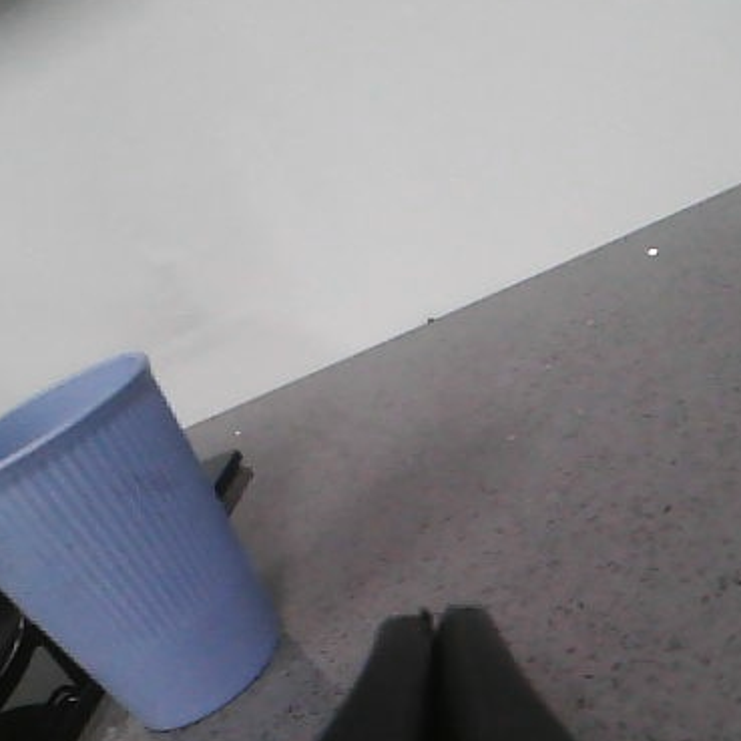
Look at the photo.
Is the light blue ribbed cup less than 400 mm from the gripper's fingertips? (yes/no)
yes

